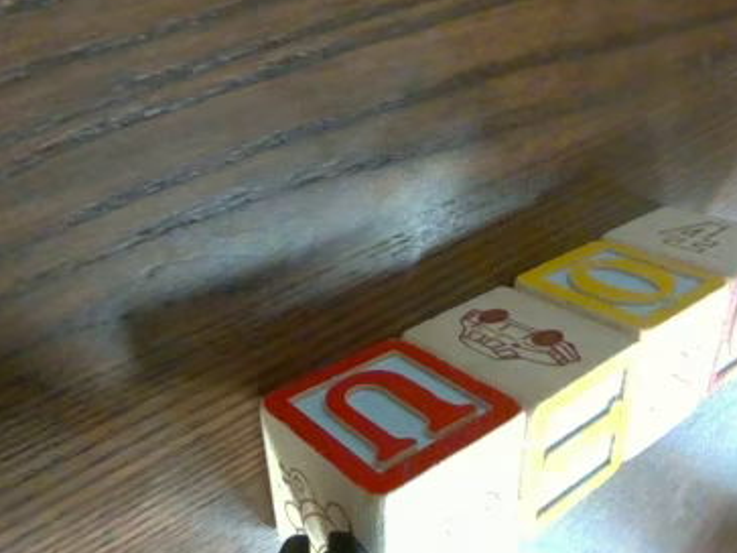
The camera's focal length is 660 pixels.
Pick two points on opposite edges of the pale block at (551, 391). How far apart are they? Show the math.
Physical size ≈ 4.0 cm
Edges: (489, 293), (606, 476)
Size in pixels = √((606 - 489)² + (476 - 293)²) = 217 px
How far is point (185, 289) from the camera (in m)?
0.091
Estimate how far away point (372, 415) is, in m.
0.099
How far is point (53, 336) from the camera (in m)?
0.082
